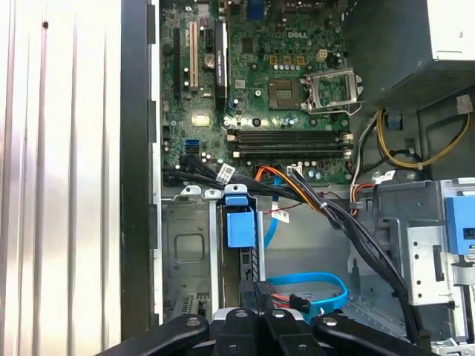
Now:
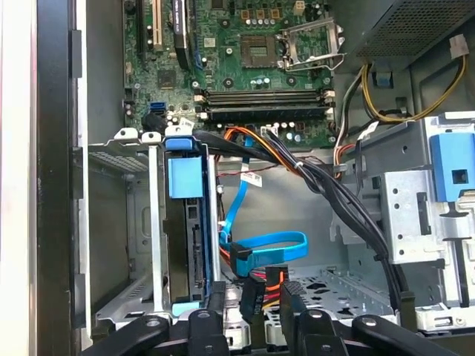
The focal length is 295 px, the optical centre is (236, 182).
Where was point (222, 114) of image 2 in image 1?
[252, 154]
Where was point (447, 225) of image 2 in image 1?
[457, 274]
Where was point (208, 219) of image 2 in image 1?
[258, 264]
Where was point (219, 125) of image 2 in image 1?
[248, 163]
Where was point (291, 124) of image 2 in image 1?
[313, 163]
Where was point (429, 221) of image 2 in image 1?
[442, 269]
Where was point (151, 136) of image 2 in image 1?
[212, 193]
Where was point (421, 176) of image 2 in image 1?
[437, 231]
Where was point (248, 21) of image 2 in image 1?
[276, 67]
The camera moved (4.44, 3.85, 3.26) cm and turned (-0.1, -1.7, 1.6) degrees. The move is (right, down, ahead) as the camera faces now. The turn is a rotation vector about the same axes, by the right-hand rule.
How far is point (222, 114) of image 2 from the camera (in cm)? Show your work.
Match in image 1: (252, 154)
Lens distortion: small
With the camera's turn undone = (252, 154) rotated by (0.1, 1.7, -1.6) degrees = (260, 153)
Parallax in y = 153 - 114 = 39 px
Pixels from centre = 153 - 182 = -29 px
Depth = (focal length · move down - pixels from centre · move ahead) / parallax = (295 · 3.85 - (-29) · 3.26) / 39 = (1135.75 - (-94.54)) / 39 = 1230.29 / 39 = 31.5 cm
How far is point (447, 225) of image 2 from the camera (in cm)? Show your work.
Match in image 1: (457, 274)
Lens distortion: small
With the camera's turn undone = (457, 274) rotated by (0.1, 1.7, -1.6) degrees = (473, 269)
Parallax in y = 269 - 225 = 44 px
Pixels from centre = 269 - 182 = 87 px
Depth = (focal length · move down - pixels from centre · move ahead) / parallax = (295 · 3.85 - 87 · 3.26) / 44 = (1135.75 - 283.62) / 44 = 852.13 / 44 = 19.4 cm
